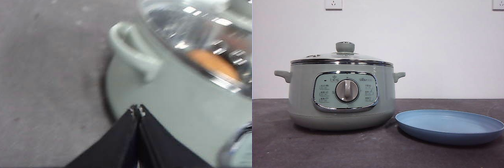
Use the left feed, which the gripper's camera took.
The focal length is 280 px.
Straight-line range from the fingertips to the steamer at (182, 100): 14.1 cm.
